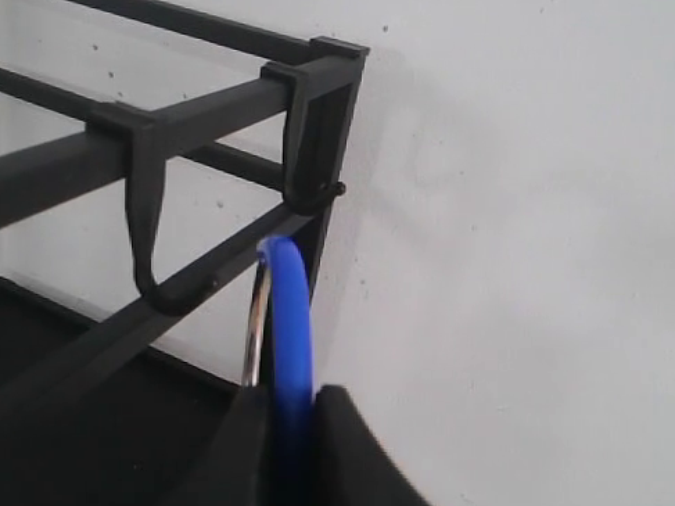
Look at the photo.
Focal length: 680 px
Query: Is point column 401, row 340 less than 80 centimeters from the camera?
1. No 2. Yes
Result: 2. Yes
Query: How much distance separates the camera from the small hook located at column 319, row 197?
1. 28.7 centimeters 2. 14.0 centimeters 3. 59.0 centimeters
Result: 1. 28.7 centimeters
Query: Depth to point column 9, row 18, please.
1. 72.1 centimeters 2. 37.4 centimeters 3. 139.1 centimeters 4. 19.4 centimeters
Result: 2. 37.4 centimeters
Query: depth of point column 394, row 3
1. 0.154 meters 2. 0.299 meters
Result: 2. 0.299 meters
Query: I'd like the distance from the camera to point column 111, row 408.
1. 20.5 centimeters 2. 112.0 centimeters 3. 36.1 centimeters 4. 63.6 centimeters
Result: 3. 36.1 centimeters
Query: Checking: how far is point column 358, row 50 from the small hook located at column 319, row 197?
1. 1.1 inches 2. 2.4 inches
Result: 2. 2.4 inches
